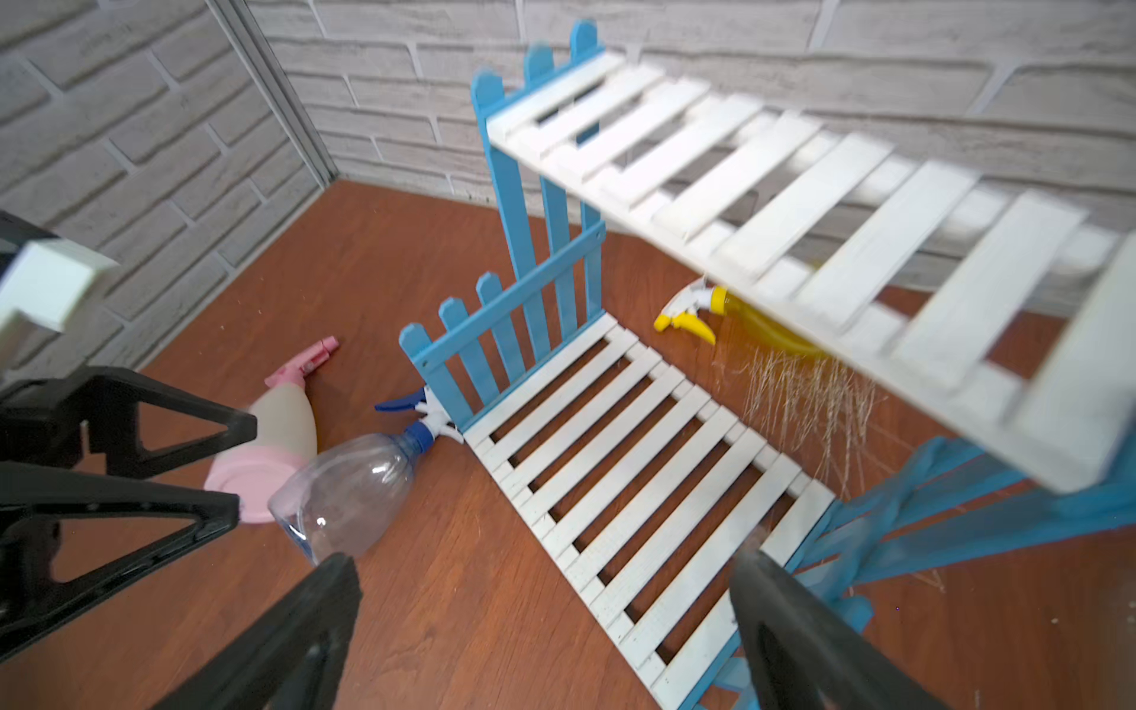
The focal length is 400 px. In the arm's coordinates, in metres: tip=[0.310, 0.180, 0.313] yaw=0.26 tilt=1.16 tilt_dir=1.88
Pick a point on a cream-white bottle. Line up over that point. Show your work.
Cream-white bottle: at (282, 424)
Going straight down, the gripper lands at: (596, 665)
Gap right in the picture: about -0.310 m
Gap up in the picture: about 0.186 m
Picture right, in the arm's axes = (cos(yaw), sin(yaw)) = (cos(0.26), sin(0.26)) = (0.966, 0.257)
Picture up, in the arm's axes = (-sin(yaw), cos(yaw)) = (-0.257, 0.966)
Move = gap right * picture right + gap up * picture up = -0.310 * (0.966, 0.257) + 0.186 * (-0.257, 0.966) = (-0.347, 0.100) m
New position = tip + move = (0.310, 0.180) + (-0.347, 0.100) = (-0.037, 0.280) m
Length of the move = sqrt((-0.347)^2 + 0.100^2) = 0.361 m
Lined up before the move (within 0.02 m)? 0.361 >= 0.02, so no
